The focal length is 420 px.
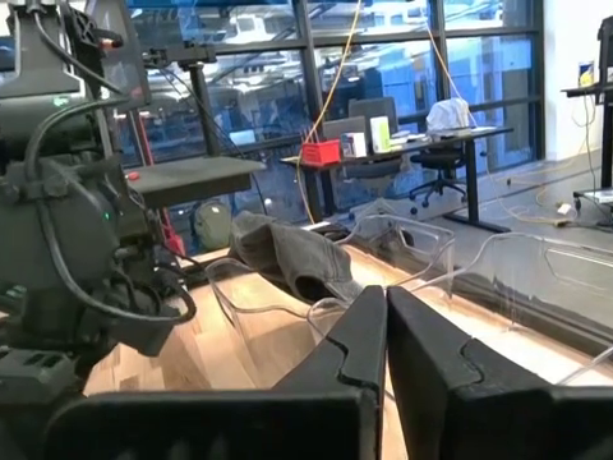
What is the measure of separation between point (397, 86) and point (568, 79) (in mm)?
2160

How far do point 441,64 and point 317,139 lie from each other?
246.2 centimetres

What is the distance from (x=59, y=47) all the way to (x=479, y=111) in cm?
491.5

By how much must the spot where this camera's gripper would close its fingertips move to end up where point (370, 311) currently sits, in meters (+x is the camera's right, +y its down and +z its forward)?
(-0.009, -0.002, -0.021)

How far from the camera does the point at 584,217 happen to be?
296.8 cm

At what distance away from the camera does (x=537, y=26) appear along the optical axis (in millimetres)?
4678

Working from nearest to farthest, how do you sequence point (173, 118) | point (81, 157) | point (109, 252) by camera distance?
1. point (109, 252)
2. point (81, 157)
3. point (173, 118)

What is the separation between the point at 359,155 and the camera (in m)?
2.458

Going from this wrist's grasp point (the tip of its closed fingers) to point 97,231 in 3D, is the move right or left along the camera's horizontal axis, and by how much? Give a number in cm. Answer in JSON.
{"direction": "left", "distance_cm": 15.3}

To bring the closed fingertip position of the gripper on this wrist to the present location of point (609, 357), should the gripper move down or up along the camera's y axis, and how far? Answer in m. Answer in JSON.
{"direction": "down", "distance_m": 0.096}

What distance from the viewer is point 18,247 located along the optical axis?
26.5cm

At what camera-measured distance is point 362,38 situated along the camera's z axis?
390.9 cm

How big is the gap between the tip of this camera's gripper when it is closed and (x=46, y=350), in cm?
28.0

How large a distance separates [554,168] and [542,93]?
1018 mm

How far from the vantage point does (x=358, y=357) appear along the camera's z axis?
0.219ft

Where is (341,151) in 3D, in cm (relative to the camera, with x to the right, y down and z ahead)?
(21.6, -46.9, 247.8)

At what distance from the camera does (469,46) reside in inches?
173.52

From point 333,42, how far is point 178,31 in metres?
1.342

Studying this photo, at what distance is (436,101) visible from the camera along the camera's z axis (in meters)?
4.334

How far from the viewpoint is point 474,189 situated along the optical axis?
320.3 centimetres

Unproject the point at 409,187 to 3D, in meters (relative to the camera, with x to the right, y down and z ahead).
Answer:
(1.056, -0.437, 4.163)

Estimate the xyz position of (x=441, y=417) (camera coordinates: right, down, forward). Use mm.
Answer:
(21, 29, 62)

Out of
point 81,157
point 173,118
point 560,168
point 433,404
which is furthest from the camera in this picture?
point 560,168

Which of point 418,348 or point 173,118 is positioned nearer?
point 418,348

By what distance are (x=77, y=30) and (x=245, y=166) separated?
2.363 feet

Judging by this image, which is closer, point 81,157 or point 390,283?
point 81,157

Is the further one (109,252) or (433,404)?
(109,252)
